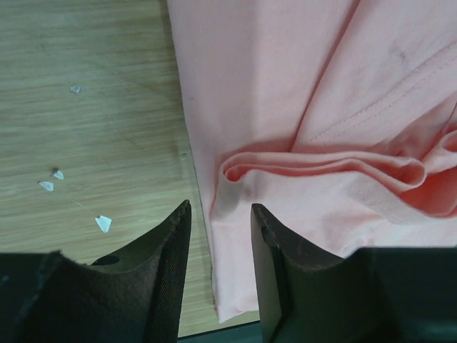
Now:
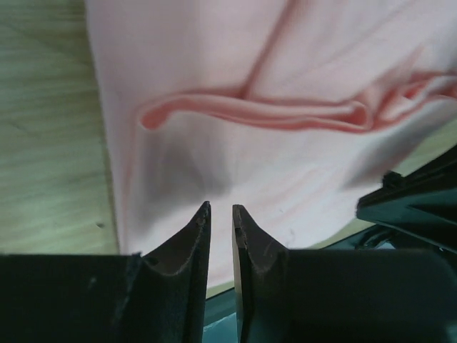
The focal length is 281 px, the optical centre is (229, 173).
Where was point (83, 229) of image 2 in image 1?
hidden
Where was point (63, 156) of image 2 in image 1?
[157, 164]
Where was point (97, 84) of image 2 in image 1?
[181, 114]
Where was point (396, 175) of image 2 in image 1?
moved
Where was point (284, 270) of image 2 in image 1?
on the gripper
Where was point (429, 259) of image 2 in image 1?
on the gripper
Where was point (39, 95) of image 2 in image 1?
[146, 121]
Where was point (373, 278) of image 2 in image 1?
on the gripper
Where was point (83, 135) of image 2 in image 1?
[171, 149]
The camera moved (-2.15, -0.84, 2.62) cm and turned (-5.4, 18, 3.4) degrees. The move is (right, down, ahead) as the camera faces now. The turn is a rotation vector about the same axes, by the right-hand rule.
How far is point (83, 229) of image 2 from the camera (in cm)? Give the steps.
Same point in image 1: hidden, so can't triangulate
Depth by eye ≈ 14.4 cm
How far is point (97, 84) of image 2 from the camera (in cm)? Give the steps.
Same point in image 1: (181, 114)
Lens distortion: small
Corrected for the turn = (181, 114) rotated by (5.4, -18, -3.4) degrees = (74, 83)
Parallax in x = 74 - 97 = -23 px
Pixels from centre = 74 - 229 = -155 px
Depth = (focal length * move right - pixels from centre * move ahead) / parallax = (281 * (-2.15) - (-155) * 2.62) / (-23) = (-604.15 - (-406.1)) / (-23) = -198.05 / (-23) = 8.6 cm
